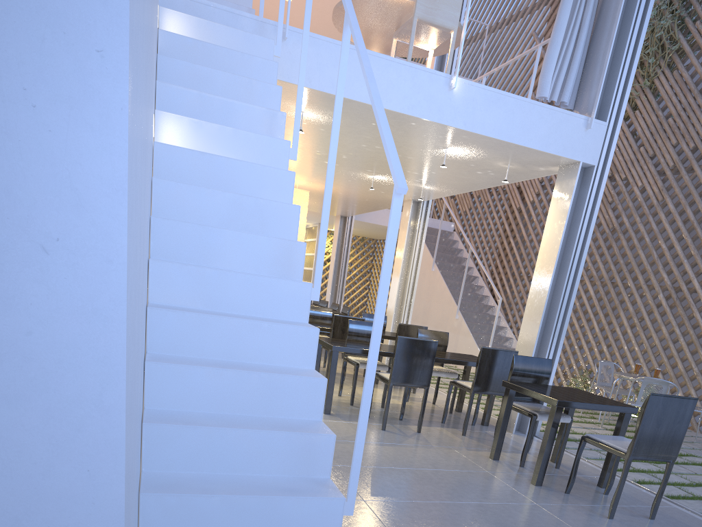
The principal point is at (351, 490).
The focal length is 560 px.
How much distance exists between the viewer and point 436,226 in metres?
6.22

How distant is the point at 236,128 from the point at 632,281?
12.1ft

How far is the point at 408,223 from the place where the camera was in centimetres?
414

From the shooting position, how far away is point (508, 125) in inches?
90.7

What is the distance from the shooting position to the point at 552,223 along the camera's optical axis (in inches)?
103

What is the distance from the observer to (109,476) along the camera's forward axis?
490 millimetres

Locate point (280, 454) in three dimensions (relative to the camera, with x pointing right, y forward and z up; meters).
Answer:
(-0.14, 1.11, 0.07)

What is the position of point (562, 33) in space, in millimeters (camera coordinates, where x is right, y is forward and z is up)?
(871, 2323, 1881)

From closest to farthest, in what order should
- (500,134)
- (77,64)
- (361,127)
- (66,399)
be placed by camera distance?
(77,64) → (66,399) → (500,134) → (361,127)

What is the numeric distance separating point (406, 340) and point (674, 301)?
2.66m

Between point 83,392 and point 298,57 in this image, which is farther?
point 298,57

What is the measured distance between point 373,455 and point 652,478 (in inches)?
49.0

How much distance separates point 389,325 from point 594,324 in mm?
1680

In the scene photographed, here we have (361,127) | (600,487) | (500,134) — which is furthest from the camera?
(361,127)

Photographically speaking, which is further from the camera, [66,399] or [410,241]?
[410,241]

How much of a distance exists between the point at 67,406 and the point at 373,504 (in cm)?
123

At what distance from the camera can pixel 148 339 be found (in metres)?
1.17

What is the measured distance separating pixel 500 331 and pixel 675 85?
7.09 feet

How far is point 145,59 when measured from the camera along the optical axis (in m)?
0.73

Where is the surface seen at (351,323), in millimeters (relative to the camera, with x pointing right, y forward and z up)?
(2, 3004, 889)

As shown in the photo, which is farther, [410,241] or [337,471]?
[410,241]

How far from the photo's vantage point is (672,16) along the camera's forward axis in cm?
391

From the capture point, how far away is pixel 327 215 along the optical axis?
130cm
